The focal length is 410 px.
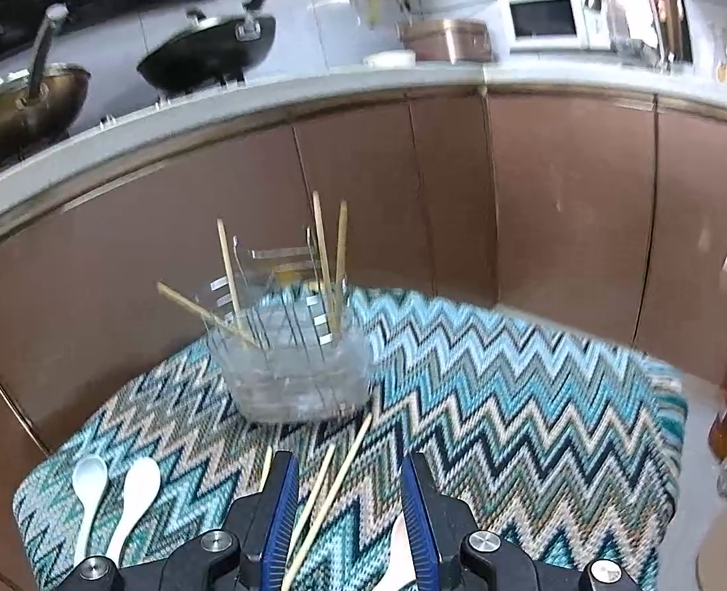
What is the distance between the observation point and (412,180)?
2.777ft

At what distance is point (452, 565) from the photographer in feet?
0.210

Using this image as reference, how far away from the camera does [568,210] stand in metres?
0.935

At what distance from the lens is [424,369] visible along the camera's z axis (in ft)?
1.405

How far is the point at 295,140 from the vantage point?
632mm

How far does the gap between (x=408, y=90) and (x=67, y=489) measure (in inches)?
34.80

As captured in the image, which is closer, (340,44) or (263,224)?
(263,224)

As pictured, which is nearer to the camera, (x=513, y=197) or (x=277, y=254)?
(x=277, y=254)

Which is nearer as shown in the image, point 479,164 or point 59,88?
point 59,88

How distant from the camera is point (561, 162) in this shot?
2.934ft

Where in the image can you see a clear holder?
[292, 364]

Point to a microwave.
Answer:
[543,18]

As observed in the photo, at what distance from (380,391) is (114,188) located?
42.1 centimetres

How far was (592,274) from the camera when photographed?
953 millimetres

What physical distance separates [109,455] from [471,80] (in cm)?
104.8

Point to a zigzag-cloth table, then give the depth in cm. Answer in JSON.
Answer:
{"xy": [507, 398], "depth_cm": 36.7}

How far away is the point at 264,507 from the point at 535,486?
0.852ft

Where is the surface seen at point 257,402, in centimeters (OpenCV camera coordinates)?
(-10.1, 10.1, 37.2)

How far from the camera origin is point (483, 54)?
125.2 cm

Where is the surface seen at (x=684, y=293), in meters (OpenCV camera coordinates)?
(0.763, -0.041, 0.760)
